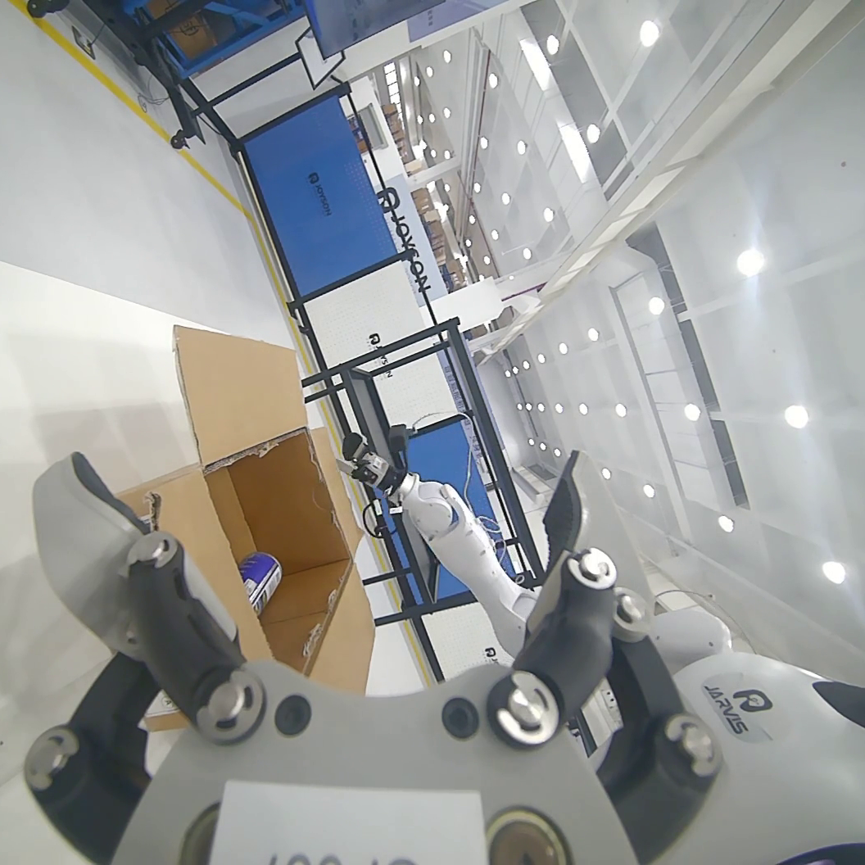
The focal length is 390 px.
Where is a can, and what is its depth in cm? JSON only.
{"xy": [259, 576], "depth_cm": 53.0}
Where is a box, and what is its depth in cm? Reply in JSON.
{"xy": [262, 491], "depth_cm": 64.5}
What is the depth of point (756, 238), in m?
3.518
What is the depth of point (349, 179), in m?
3.180
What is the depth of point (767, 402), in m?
3.897
